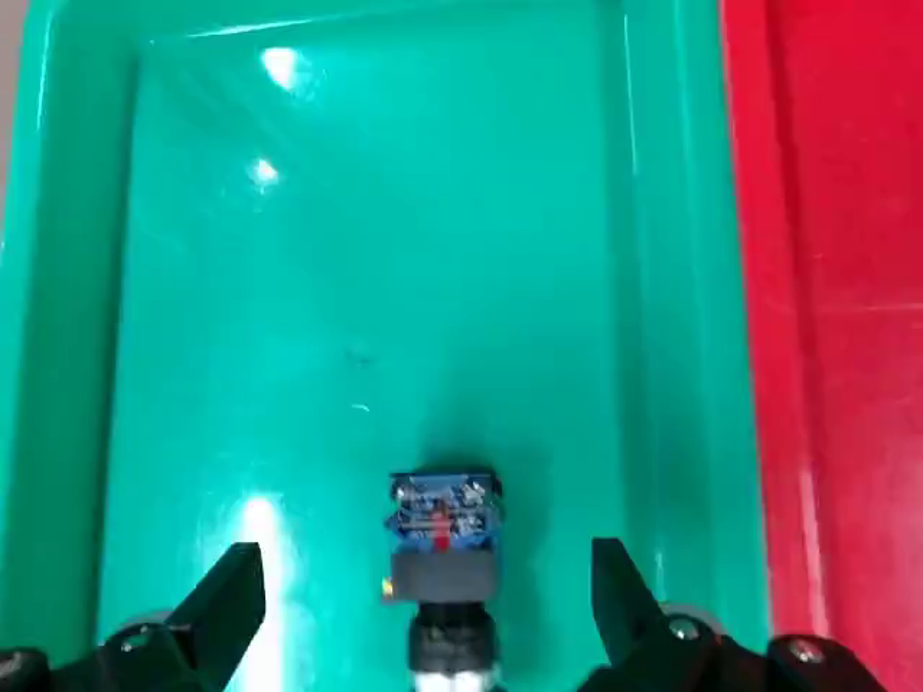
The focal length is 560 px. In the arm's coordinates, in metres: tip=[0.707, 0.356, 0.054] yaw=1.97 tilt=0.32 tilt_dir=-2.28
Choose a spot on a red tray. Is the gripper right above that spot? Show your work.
Red tray: at (825, 71)
Going straight down, the gripper lands at: (444, 533)
Error right in the image ≈ 0.137 m
Error up in the image ≈ 0.160 m
Image right, in the arm's axes = (cos(yaw), sin(yaw)) = (cos(1.97), sin(1.97)) = (-0.389, 0.921)
Image up, in the arm's axes = (-sin(yaw), cos(yaw)) = (-0.921, -0.389)
Move = error right × image right + error up × image up = 0.137 × (-0.389, 0.921) + 0.160 × (-0.921, -0.389) = (-0.201, 0.064) m
Goal = tip + move = (0.707, 0.356) + (-0.201, 0.064) = (0.506, 0.420) m
Length of the move = √((-0.201)² + 0.064²) = 0.211 m
Lined up (within 0.02 m)? 0.211 ≥ 0.02, so no
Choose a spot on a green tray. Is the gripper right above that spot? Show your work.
Green tray: at (332, 244)
Going straight down, the gripper lands at: (444, 533)
Error right in the image ≈ -0.050 m
Error up in the image ≈ 0.106 m
Image right, in the arm's axes = (cos(yaw), sin(yaw)) = (cos(1.97), sin(1.97)) = (-0.389, 0.921)
Image up, in the arm's axes = (-sin(yaw), cos(yaw)) = (-0.921, -0.389)
Move = error right × image right + error up × image up = -0.050 × (-0.389, 0.921) + 0.106 × (-0.921, -0.389) = (-0.078, -0.087) m
Goal = tip + move = (0.707, 0.356) + (-0.078, -0.087) = (0.629, 0.269) m
Length of the move = √((-0.078)² + (-0.087)²) = 0.117 m
Lined up (within 0.02 m)? 0.117 ≥ 0.02, so no
